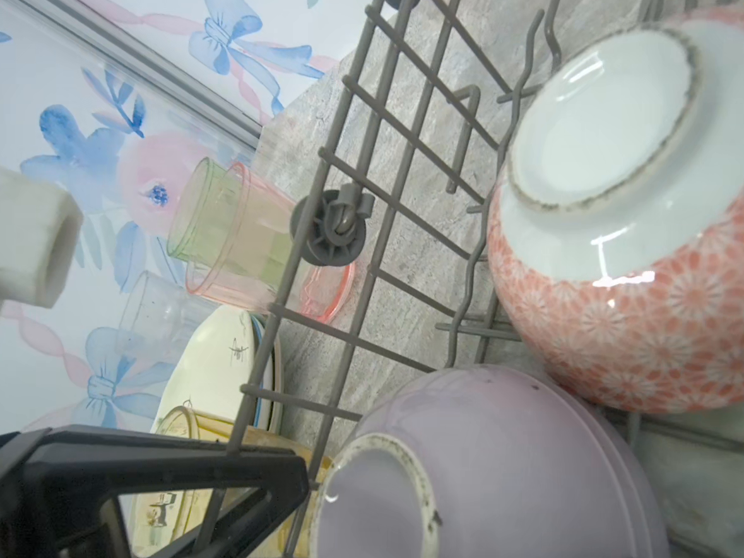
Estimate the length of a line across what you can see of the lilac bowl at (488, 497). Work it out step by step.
True span: about 9.7 cm
Edge pixels: (311, 543), (666, 543)
Span in the image = 666 - 311 = 355 px
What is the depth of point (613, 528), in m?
0.104
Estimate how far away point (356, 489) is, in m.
0.121
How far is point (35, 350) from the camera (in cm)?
50.0
